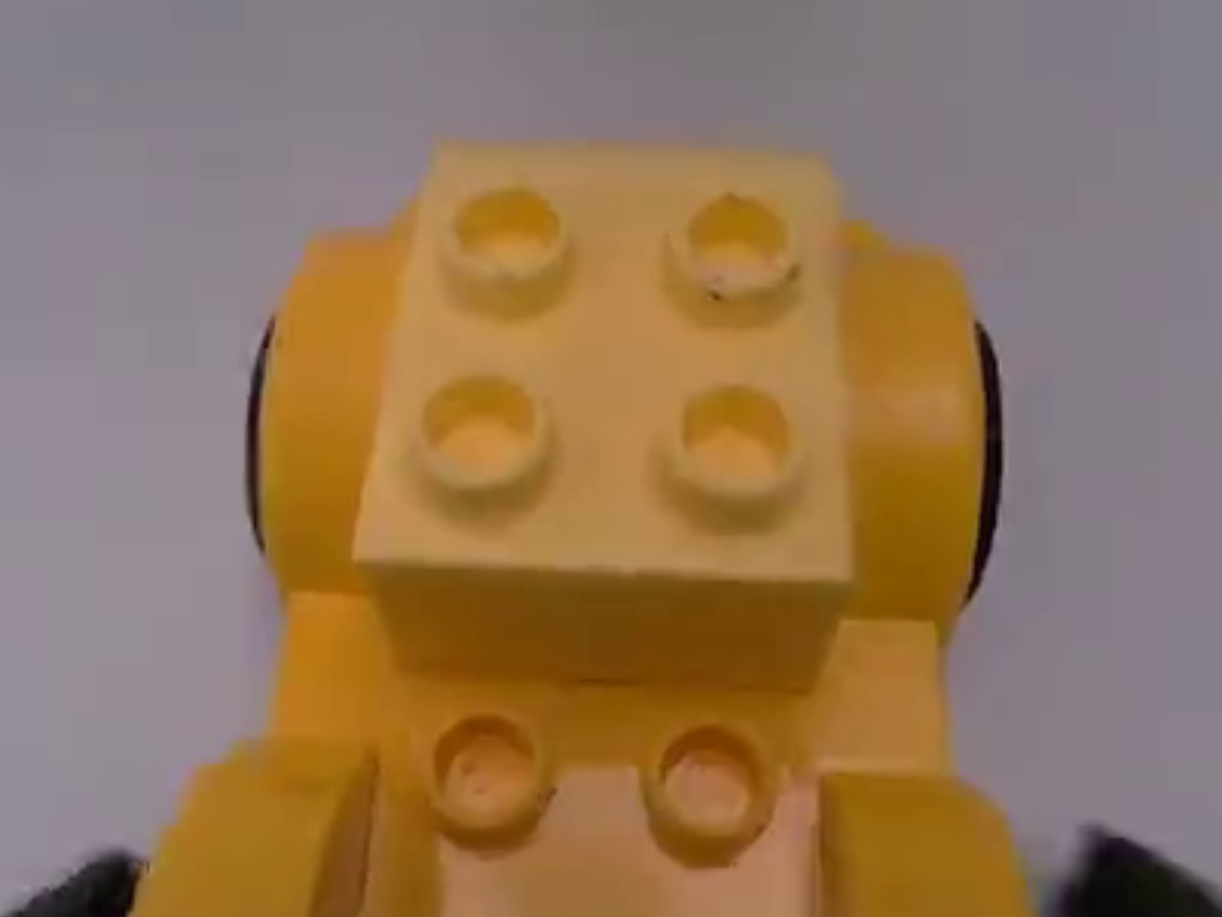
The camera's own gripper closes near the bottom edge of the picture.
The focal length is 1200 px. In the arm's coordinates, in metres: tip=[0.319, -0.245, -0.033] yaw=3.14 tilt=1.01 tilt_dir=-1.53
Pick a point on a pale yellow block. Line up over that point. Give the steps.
Pale yellow block: pixel (603, 386)
Where the gripper would land: (618, 915)
Gap right in the image ≈ 0.001 m
Gap up in the image ≈ 0.029 m
Image right, in the arm's axes = (cos(yaw), sin(yaw)) = (cos(3.14), sin(3.14)) = (-1.000, 0.002)
Image up, in the arm's axes = (-sin(yaw), cos(yaw)) = (-0.002, -1.000)
Move = gap right * image right + gap up * image up = 0.001 * (-1.000, 0.002) + 0.029 * (-0.002, -1.000) = (-0.001, -0.029) m
New position = tip + move = (0.319, -0.245) + (-0.001, -0.029) = (0.318, -0.274) m
Length of the move = sqrt((-0.001)^2 + (-0.029)^2) = 0.029 m
Lined up already (within 0.02 m)? 0.029 >= 0.02, so no
